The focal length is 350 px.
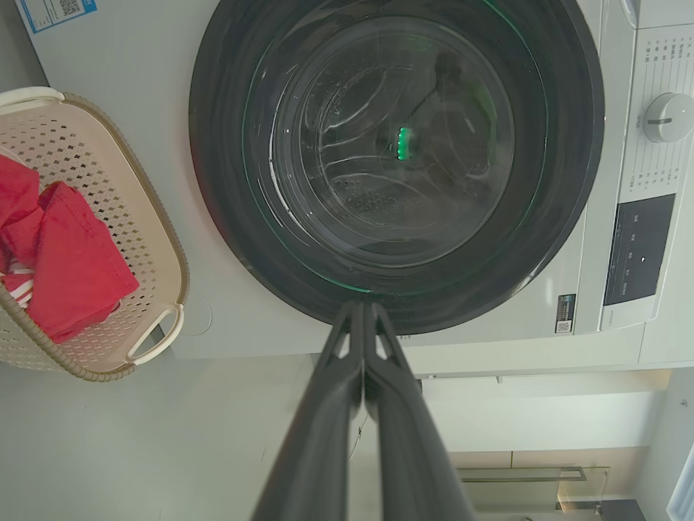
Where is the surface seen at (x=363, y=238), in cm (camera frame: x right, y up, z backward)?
(2.4, 3.0, -49.9)

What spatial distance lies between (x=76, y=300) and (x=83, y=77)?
0.281 m

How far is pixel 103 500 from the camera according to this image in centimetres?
47.8

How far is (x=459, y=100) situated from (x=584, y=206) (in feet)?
0.652

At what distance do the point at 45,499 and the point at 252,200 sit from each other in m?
0.432

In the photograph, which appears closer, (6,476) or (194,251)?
(6,476)

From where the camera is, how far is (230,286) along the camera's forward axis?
1.783 feet

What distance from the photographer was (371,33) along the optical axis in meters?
0.408

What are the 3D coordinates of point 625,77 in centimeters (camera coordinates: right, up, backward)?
(32.6, 21.6, -39.3)

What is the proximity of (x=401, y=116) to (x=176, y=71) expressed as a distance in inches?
10.96

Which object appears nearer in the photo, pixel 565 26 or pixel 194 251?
pixel 565 26

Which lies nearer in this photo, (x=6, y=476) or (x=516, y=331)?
(x=6, y=476)

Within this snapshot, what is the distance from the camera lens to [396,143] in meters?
0.468

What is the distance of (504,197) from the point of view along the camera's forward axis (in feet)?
1.441

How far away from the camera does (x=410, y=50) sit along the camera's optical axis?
414 mm

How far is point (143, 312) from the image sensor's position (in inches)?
17.36

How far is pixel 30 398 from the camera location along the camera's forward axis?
1.321 ft

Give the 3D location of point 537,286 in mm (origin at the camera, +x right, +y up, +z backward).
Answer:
(273, -38, -488)

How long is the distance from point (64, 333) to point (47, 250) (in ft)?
0.309

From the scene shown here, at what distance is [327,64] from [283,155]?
11.8 centimetres

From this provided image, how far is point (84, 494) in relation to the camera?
45.1 cm
